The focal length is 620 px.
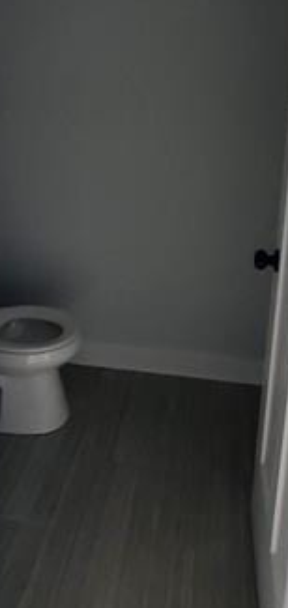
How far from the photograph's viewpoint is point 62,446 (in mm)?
2270

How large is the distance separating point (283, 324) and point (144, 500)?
86 cm

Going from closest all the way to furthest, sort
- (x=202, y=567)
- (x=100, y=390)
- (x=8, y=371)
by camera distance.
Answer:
(x=202, y=567)
(x=8, y=371)
(x=100, y=390)

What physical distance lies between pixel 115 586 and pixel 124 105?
5.10 ft

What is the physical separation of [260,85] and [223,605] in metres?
1.61

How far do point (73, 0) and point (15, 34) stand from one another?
0.85 feet

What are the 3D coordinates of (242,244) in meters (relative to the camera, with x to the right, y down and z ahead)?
(0.38, -0.24, 2.40)

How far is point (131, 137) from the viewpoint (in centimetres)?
229

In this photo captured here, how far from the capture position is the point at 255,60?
2.09 m

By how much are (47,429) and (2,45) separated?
1.43 meters

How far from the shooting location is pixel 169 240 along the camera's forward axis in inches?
96.5

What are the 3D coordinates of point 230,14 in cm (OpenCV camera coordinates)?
(31, -102, 204)

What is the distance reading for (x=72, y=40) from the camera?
2.18m

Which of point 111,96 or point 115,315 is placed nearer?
point 111,96

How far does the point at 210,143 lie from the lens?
7.37 ft

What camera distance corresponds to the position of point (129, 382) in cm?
264

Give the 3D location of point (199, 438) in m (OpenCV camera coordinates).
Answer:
(0.20, 0.46, 2.33)

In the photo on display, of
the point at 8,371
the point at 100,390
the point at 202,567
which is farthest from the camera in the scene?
the point at 100,390

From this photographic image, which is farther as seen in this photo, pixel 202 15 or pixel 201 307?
pixel 201 307

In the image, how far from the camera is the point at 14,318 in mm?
2339

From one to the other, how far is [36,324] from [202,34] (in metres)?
1.24

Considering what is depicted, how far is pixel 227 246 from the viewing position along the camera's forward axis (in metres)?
2.42
